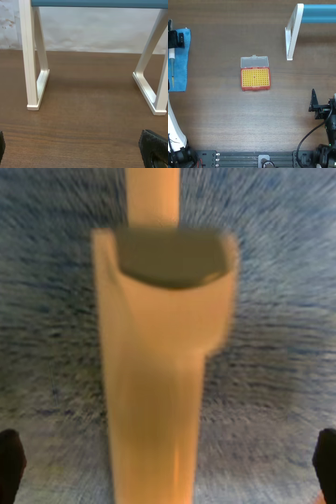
Can you measure the surface at (87, 37) to the surface at (129, 17), in inches?
Roughly 6.6 in
Can you measure the surface at (34, 87) to the surface at (60, 143), in inches?
Roughly 5.0 in
Can you measure the surface at (18, 79) to the surface at (100, 8), in inches?
Roughly 14.7 in
